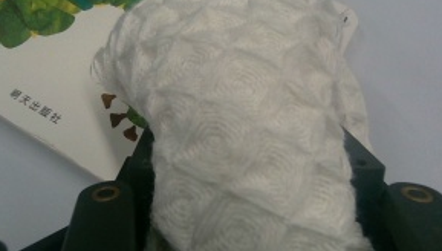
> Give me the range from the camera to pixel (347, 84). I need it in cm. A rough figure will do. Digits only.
10
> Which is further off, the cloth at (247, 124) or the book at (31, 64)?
book
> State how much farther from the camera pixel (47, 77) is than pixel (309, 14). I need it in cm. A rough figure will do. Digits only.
5
